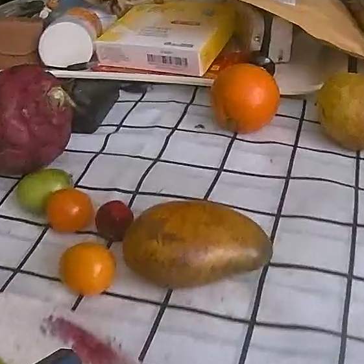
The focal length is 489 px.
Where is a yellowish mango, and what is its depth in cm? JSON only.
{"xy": [355, 111], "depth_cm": 32.6}
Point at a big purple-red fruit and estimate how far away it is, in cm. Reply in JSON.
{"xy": [21, 120], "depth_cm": 29.0}
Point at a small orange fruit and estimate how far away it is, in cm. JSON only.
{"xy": [87, 267], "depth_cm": 24.6}
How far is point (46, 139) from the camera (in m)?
0.306
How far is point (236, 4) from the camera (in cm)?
45.7
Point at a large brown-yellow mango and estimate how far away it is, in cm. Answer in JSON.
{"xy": [196, 243], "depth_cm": 24.1}
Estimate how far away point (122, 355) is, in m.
0.193
